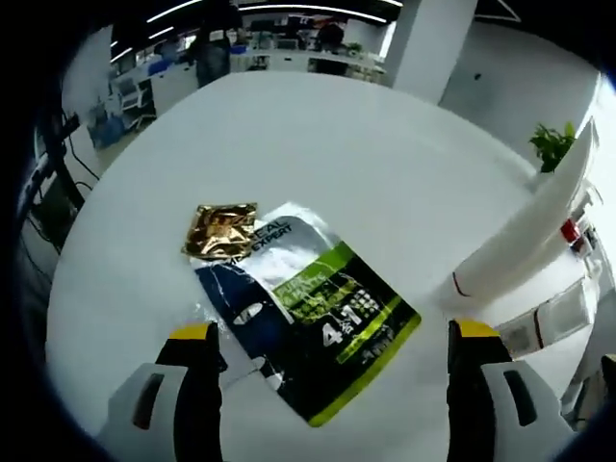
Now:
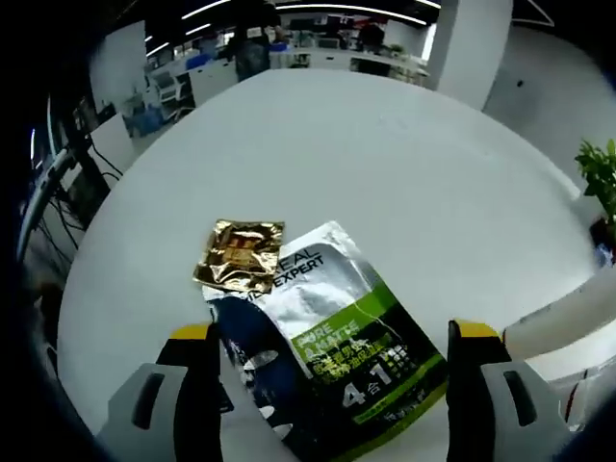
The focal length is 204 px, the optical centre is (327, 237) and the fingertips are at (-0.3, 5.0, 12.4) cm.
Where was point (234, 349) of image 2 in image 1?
[225, 308]
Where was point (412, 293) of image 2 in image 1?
[370, 250]
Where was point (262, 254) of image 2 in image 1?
[240, 227]
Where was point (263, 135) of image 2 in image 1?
[231, 134]
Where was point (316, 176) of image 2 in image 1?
[281, 166]
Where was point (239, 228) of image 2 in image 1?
[218, 210]
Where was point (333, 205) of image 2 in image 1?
[299, 188]
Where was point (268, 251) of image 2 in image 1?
[245, 225]
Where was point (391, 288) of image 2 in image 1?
[349, 245]
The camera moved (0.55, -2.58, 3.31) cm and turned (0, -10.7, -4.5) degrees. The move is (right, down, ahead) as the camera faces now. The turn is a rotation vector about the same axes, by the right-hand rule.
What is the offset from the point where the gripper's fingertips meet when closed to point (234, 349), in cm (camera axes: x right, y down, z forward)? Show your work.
Match in image 1: (225, 308)
Lens distortion: too large to triangulate
Depth by eye ≈ 10.6 cm
Right of the camera ≈ -5.9 cm
Down from the camera ≈ 7.2 cm
Offset = (right, down, depth) - fingertips = (-5.9, 7.2, 10.6) - (-0.3, 5.0, 12.4) = (-5.6, 2.2, -1.8) cm
Would the fingertips close on that exact spot? no
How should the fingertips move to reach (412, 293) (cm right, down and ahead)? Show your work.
Match in image 1: (370, 250)
Lens distortion: too large to triangulate
Depth by eye ≈ 13.7 cm
Right of the camera ≈ 6.2 cm
Down from the camera ≈ 4.1 cm
Offset = (right, down, depth) - fingertips = (6.2, 4.1, 13.7) - (-0.3, 5.0, 12.4) = (6.5, -0.9, 1.3) cm
Would the fingertips close on that exact spot? no
